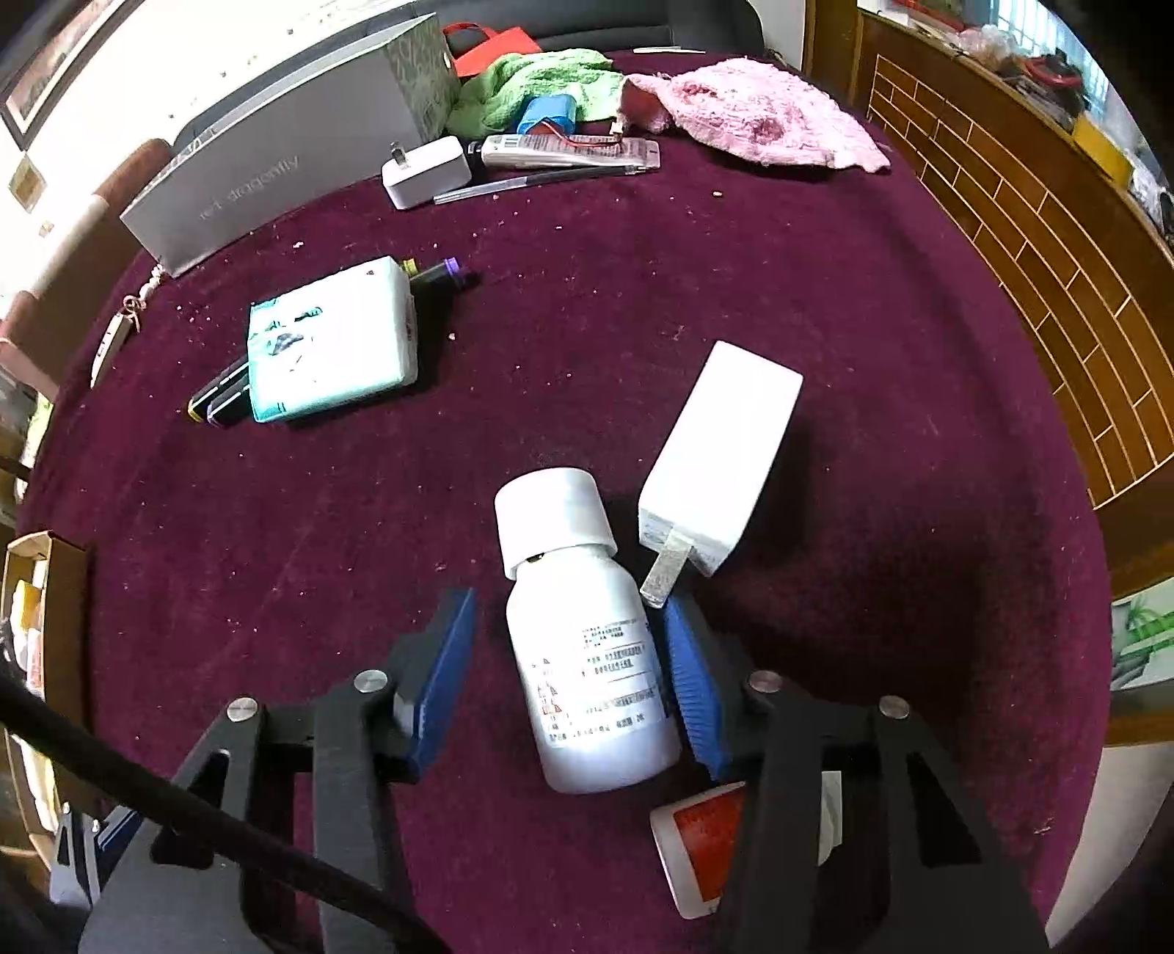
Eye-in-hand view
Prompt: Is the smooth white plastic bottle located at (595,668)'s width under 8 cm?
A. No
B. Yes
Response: B. Yes

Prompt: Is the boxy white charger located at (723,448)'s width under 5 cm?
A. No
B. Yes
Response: B. Yes

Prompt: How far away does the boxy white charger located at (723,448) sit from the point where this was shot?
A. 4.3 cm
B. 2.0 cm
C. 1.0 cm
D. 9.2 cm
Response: D. 9.2 cm

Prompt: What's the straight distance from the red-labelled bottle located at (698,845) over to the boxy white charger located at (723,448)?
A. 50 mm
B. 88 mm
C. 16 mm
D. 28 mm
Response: B. 88 mm

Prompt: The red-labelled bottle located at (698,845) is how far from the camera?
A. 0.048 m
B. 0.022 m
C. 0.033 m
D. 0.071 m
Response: D. 0.071 m

